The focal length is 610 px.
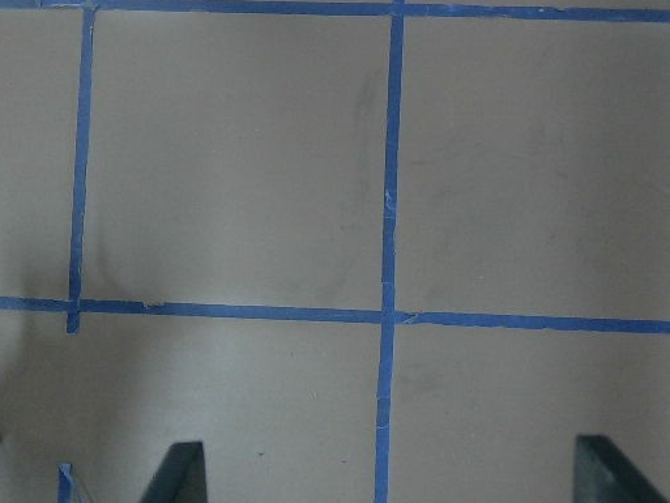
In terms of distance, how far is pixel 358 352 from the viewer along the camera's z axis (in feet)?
1.550

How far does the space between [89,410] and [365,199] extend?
0.272m

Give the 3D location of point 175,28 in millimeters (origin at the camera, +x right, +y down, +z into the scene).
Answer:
(-125, -176, 475)

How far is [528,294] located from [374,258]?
121mm

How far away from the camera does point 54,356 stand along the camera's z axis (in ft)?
1.582

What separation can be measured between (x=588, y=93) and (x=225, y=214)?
0.971 feet

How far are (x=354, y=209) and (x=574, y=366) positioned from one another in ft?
0.677

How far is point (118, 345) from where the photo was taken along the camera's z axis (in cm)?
48.0

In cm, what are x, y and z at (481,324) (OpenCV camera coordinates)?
(11.3, 5.6, 46.8)

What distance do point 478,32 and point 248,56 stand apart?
0.590ft

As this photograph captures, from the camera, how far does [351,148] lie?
470 millimetres

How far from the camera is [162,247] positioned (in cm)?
47.7

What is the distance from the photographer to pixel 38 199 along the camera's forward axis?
0.481 meters

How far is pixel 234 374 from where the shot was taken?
0.477 meters

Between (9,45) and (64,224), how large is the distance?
15.0 cm

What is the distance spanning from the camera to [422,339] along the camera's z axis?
470 millimetres

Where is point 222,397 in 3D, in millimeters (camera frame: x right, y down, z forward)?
(-87, 114, 477)

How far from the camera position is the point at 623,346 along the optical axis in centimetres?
46.4
